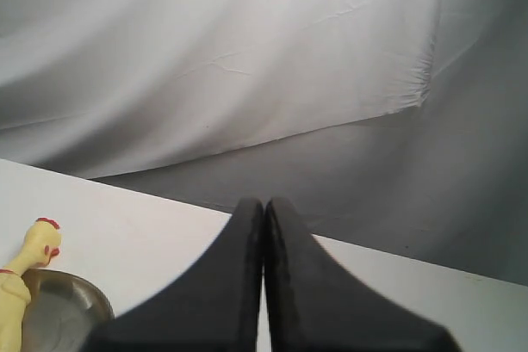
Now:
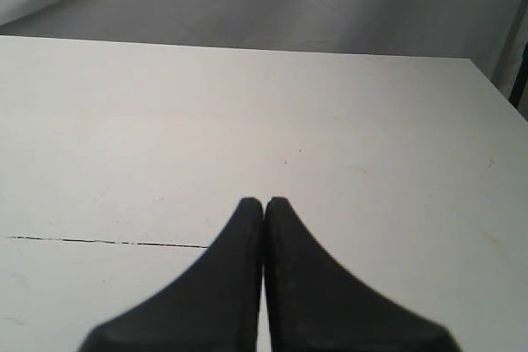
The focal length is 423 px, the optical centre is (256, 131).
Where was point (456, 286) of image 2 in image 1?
out of view
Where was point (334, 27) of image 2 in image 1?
[437, 219]
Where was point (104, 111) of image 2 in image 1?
hidden
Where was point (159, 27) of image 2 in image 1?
[270, 191]
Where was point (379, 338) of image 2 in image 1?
on the gripper
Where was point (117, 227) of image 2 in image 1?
out of view
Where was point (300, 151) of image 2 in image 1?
out of view
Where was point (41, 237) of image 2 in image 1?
out of view
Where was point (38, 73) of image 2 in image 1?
[169, 242]
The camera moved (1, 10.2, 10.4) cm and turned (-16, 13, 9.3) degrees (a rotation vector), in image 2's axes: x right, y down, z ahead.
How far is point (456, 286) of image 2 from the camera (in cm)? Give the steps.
Same point in image 1: out of view, so can't triangulate
Depth by eye ≈ 32.4 cm
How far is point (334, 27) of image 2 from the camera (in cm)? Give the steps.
Same point in image 1: (437, 219)
Lens distortion: small
Without the rotation = (437, 219) rotated by (16, -13, -9.3) degrees = (332, 77)
Parallax in y = 77 − 27 = 50 px
Pixels from centre = 77 − 131 = -54 px
Depth = (focal length × move down − pixels from centre × move ahead) ÷ parallax = (423 × 10.2 − (-54) × 10.4) ÷ 50 = (4314.6 − (-561.6)) ÷ 50 = 4876.2 ÷ 50 = 97.5 cm
